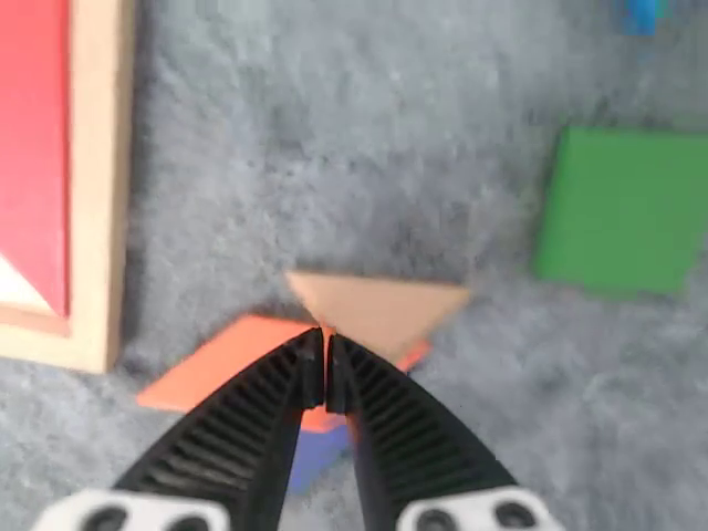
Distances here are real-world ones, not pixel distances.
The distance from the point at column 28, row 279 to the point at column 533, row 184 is 0.123 m.
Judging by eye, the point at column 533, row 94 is 0.112 m from the camera.
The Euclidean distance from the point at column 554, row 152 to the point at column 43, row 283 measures 0.124 m.
